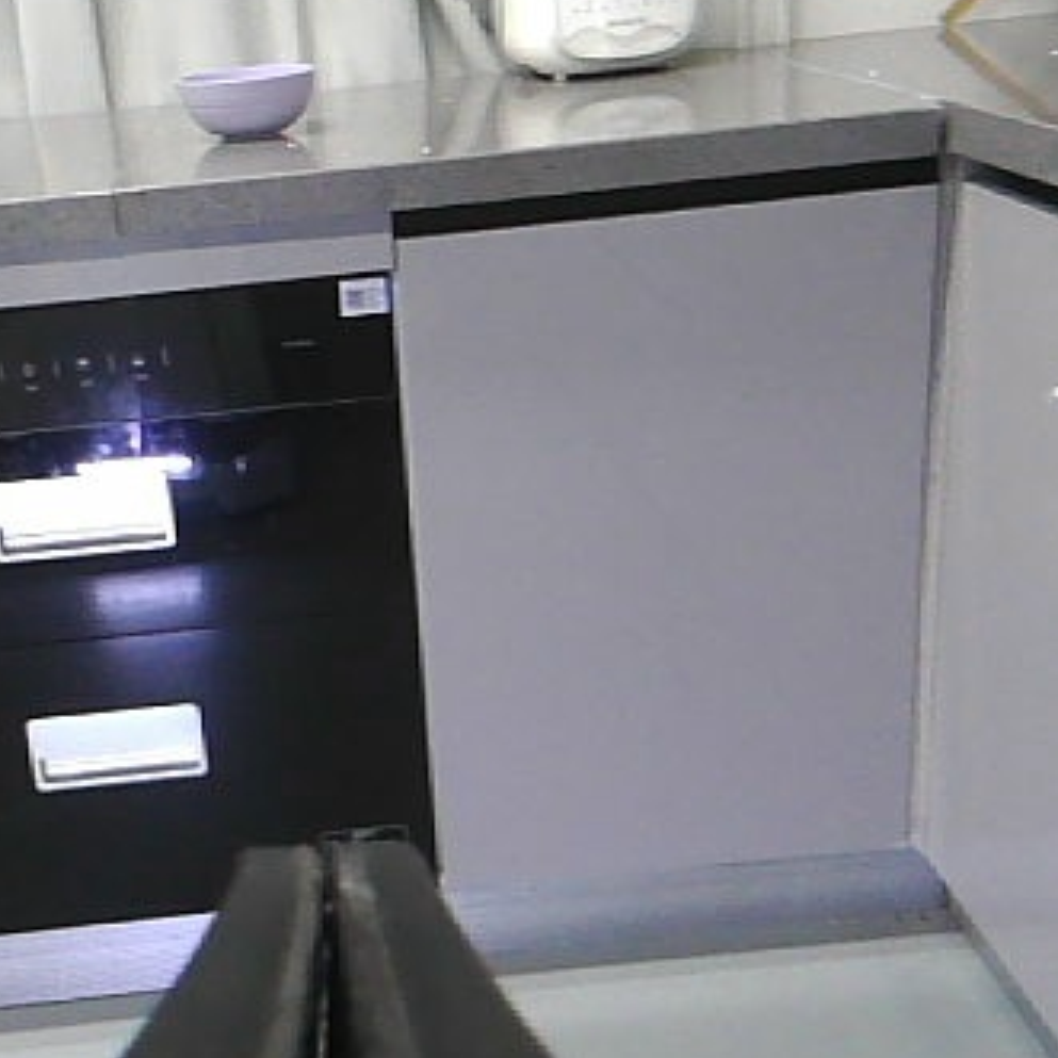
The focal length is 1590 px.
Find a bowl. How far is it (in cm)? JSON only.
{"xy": [257, 97], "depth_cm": 145.9}
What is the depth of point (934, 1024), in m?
1.48
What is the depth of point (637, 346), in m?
1.37
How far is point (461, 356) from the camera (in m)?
1.37
